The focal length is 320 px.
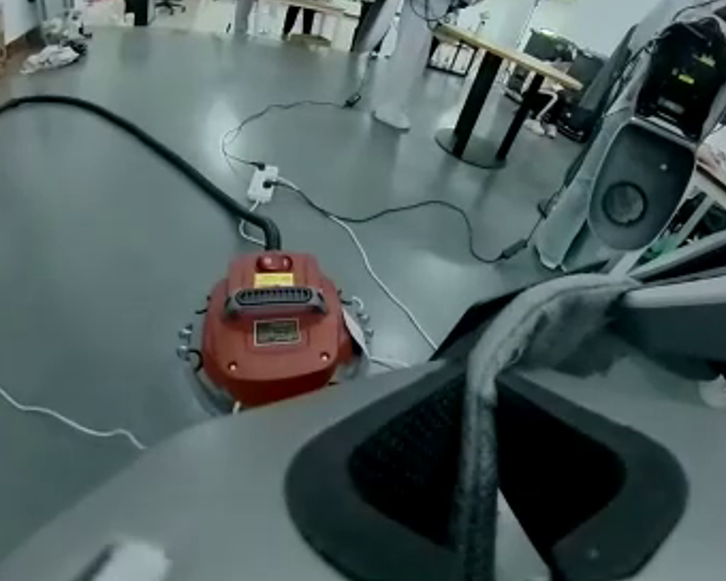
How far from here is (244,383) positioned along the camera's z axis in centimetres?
44.0

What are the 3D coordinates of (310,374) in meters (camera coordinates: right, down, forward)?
(-0.071, 0.112, 0.453)

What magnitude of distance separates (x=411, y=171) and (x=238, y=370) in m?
1.49

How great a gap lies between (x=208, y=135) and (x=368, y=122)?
99.0 centimetres

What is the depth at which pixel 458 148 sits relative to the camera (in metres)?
1.91

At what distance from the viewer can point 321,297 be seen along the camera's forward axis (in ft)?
1.67

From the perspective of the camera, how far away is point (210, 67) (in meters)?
2.11

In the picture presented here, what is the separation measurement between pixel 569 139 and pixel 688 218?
222.5 centimetres

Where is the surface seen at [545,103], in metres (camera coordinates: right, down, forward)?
(1.875, -1.974, 2.649)

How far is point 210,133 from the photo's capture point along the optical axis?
1.52 metres

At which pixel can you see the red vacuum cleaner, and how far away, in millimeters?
(276, 327), 488 millimeters

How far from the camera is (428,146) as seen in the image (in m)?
1.92

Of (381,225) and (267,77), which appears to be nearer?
(381,225)

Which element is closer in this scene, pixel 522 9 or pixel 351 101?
pixel 351 101

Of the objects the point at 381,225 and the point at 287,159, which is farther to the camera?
the point at 287,159

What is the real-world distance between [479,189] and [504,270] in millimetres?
640

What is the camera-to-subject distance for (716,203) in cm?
108.4

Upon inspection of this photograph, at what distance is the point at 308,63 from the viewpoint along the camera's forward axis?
2592mm
